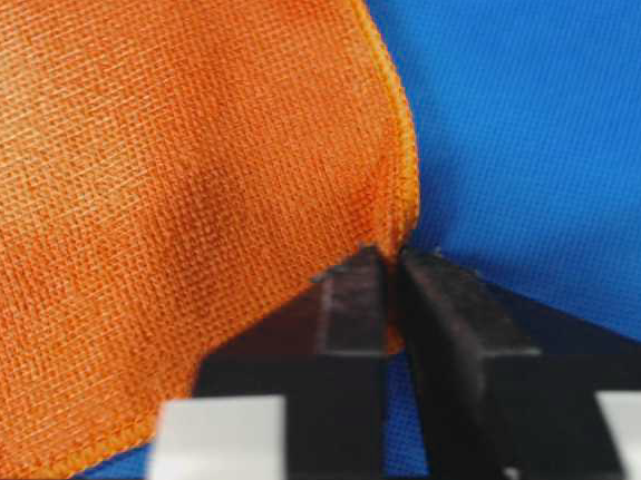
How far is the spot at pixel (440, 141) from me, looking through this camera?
Approximately 0.159 metres.
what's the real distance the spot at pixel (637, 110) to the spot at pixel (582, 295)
Approximately 0.044 metres.
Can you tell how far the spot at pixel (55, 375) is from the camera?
Approximately 0.160 metres.
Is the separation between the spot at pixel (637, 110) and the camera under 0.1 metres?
No.
